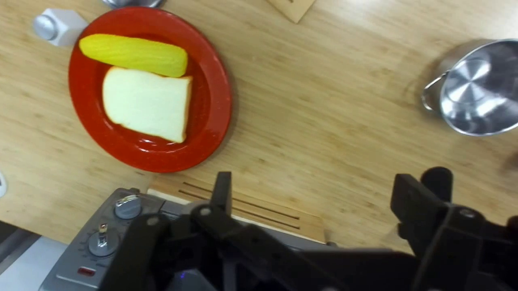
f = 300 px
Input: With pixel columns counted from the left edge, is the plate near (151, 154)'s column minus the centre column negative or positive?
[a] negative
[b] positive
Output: [a] negative
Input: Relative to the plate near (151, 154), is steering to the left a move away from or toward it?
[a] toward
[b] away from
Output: [a] toward
